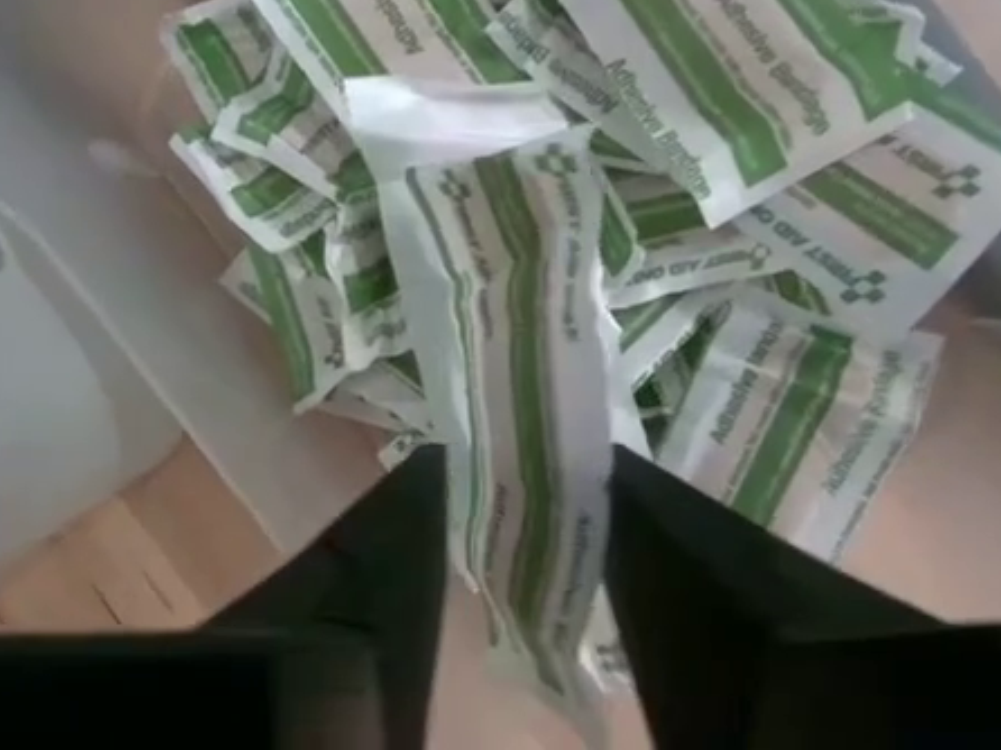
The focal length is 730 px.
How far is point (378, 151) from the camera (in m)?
0.115
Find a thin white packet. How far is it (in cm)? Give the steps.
Position in the image: (883, 225)
Edge pixels: (817, 283), (975, 108)
Size in the image = √((975 - 817)² + (283 - 108)²) = 236 px
True size ≈ 3.4 cm
Depth = focal length × true size / size in the image = 730 × 3.4 / 236 = 10.5 cm
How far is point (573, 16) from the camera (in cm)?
11.8
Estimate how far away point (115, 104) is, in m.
0.168
